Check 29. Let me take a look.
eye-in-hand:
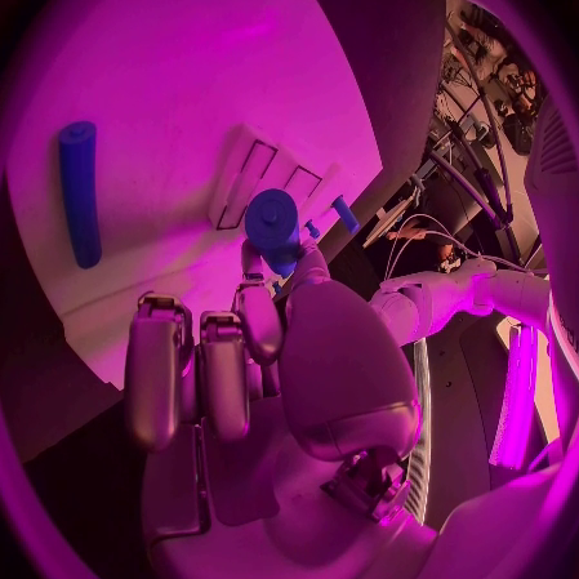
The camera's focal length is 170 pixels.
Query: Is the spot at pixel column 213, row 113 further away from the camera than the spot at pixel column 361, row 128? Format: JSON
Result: {"result": false}
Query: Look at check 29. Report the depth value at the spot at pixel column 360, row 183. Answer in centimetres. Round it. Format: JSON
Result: {"result_cm": 24}
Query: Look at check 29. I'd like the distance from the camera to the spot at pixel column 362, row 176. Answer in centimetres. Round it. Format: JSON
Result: {"result_cm": 23}
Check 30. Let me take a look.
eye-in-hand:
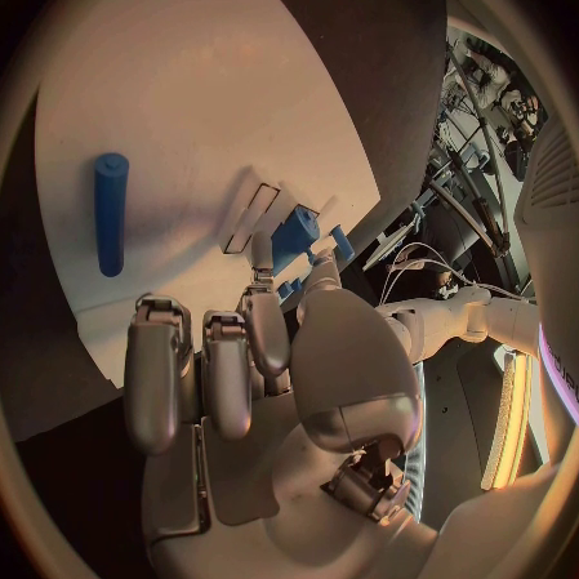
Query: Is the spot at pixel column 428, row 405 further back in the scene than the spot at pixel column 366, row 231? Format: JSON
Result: {"result": true}
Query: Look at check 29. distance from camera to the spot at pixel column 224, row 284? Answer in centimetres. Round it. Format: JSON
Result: {"result_cm": 20}
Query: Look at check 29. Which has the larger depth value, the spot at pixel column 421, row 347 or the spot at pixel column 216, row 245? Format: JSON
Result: {"result": "spot at pixel column 421, row 347"}
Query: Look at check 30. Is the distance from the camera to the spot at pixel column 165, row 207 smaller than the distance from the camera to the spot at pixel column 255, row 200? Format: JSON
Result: {"result": true}
